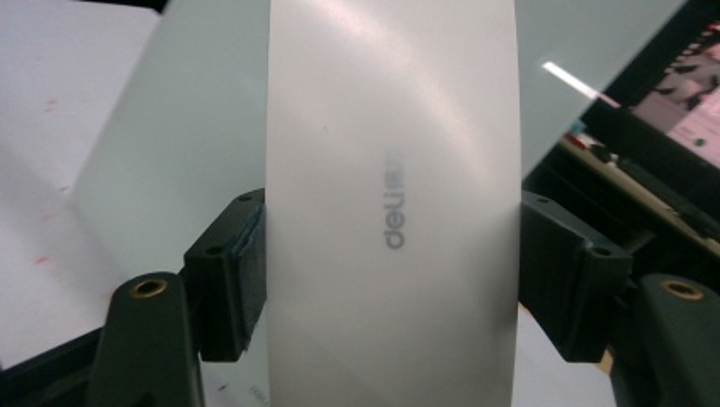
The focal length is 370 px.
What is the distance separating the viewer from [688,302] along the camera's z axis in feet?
0.203

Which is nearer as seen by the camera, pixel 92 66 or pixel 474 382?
pixel 474 382

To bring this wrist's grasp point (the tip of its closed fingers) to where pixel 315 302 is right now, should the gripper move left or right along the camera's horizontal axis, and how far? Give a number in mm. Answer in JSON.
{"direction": "left", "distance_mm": 20}

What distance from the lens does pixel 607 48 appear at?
0.144 m

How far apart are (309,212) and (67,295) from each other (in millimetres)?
201

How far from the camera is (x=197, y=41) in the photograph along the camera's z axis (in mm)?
204

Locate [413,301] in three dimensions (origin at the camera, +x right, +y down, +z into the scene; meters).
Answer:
(0.013, 0.023, 0.088)

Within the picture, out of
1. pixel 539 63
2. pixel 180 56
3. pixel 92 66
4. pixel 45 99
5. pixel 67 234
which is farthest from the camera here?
pixel 92 66

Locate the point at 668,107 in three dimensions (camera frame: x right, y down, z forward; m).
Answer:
(1.012, -0.317, 1.194)

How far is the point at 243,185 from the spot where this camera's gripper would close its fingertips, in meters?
0.113

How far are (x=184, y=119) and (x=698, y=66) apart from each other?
4.986ft

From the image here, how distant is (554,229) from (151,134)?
221 millimetres

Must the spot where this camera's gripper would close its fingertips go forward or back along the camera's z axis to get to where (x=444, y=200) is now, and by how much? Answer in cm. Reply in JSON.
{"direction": "back", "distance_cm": 2.5}

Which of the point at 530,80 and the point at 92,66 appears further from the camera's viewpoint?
the point at 92,66

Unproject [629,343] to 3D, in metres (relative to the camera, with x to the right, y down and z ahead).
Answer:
(0.050, 0.026, 0.067)

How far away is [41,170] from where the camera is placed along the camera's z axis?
0.257 metres

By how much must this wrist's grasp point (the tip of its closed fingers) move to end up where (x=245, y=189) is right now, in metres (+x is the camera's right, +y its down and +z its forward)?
(-0.070, -0.017, 0.086)

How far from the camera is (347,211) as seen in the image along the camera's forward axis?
88 millimetres

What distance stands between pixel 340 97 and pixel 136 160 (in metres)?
0.188

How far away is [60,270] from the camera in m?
0.215

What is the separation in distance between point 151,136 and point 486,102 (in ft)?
0.662

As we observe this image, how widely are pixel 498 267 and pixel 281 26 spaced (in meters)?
0.079

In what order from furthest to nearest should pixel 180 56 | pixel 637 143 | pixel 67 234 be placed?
pixel 637 143 > pixel 67 234 > pixel 180 56

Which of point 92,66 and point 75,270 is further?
point 92,66

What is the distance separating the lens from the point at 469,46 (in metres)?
0.089

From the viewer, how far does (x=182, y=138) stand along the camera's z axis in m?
0.210

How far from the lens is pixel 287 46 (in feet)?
0.291
